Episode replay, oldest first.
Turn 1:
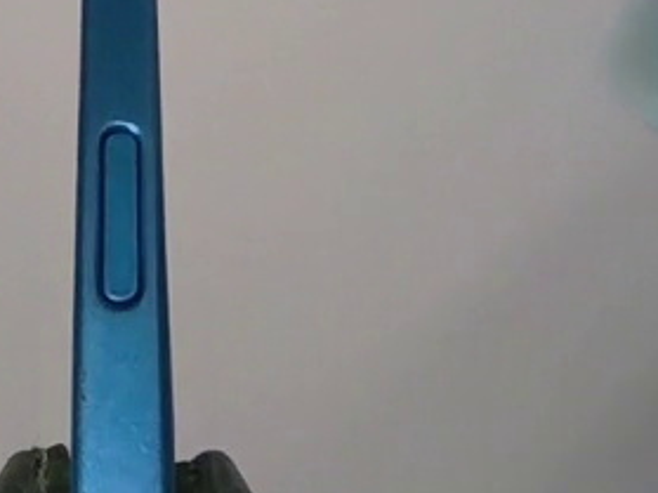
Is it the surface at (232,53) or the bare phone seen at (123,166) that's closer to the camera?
The bare phone seen at (123,166)
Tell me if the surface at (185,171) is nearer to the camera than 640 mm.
Yes
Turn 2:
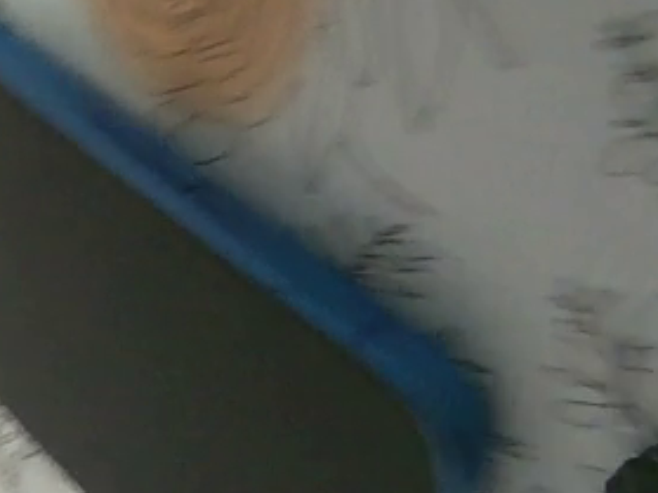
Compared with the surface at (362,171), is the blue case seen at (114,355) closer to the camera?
No
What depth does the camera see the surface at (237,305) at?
122 mm
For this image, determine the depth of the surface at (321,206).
118 mm
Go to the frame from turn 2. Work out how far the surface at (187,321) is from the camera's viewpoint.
130 mm
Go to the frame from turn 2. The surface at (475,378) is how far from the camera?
114 mm
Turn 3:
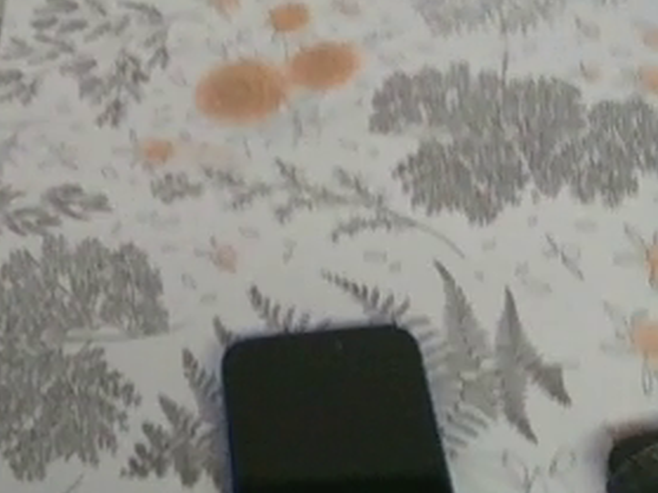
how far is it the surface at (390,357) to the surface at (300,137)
117 mm
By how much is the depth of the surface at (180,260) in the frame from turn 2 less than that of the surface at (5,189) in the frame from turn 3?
313 mm
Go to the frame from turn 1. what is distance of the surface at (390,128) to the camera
473 mm
